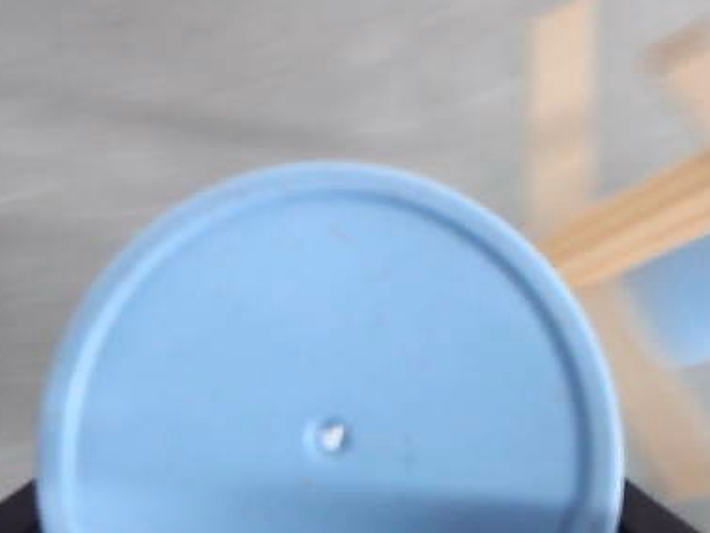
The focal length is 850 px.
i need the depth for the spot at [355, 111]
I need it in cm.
52.0 centimeters
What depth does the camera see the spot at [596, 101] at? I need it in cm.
67.7 centimeters
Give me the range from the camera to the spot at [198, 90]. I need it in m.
0.453 meters
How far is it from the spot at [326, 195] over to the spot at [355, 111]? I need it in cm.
43.7 centimeters
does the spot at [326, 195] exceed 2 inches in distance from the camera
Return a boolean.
True
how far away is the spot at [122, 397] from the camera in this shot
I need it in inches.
3.3 inches
